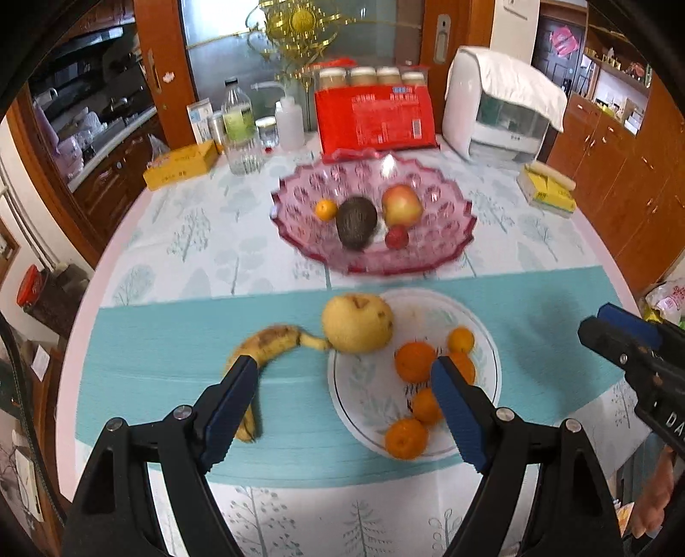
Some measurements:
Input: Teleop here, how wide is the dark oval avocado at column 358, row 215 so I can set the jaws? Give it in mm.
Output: 54 mm
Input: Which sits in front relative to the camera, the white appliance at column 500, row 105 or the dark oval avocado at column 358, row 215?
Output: the dark oval avocado
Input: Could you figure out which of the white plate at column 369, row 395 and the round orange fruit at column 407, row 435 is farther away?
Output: the white plate
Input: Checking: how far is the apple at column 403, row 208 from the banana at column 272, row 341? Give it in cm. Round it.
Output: 24 cm
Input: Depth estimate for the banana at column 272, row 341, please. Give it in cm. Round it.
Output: 26 cm
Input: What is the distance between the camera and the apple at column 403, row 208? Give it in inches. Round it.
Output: 13 in
